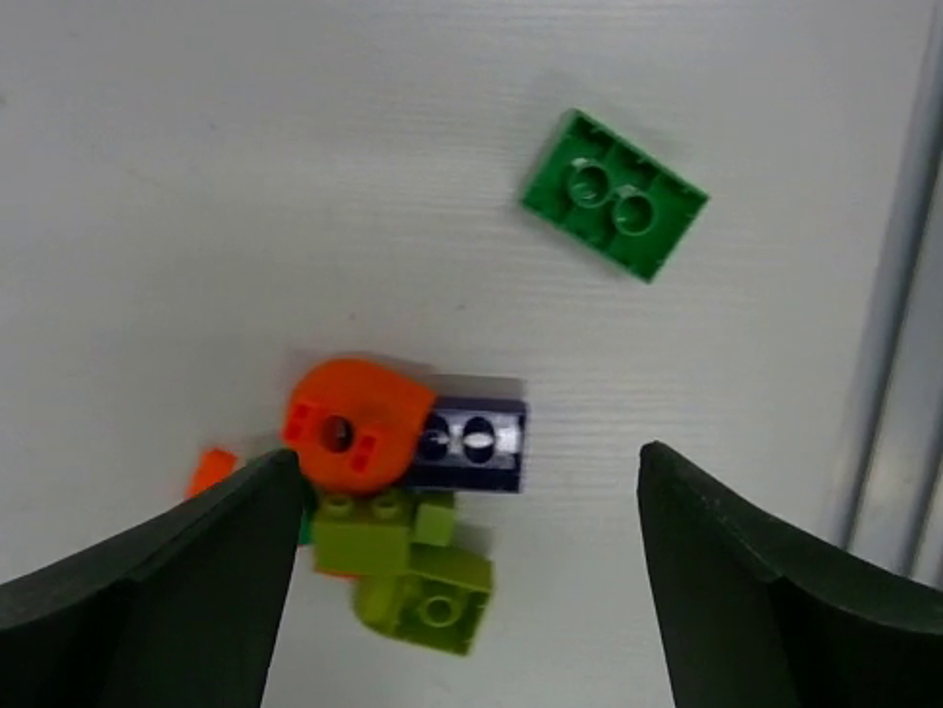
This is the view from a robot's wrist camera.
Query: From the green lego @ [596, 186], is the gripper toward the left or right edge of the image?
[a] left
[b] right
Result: [a]
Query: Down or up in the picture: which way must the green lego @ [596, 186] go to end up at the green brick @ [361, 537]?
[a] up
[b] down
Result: [b]
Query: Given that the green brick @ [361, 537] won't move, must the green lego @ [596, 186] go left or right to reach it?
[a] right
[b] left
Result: [b]
